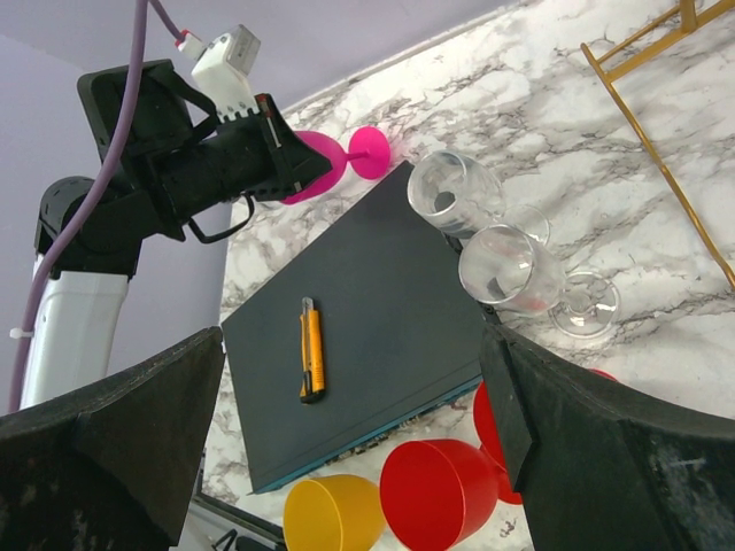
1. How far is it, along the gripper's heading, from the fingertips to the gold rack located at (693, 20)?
33.4 centimetres
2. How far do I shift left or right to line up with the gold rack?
right 28.4 centimetres
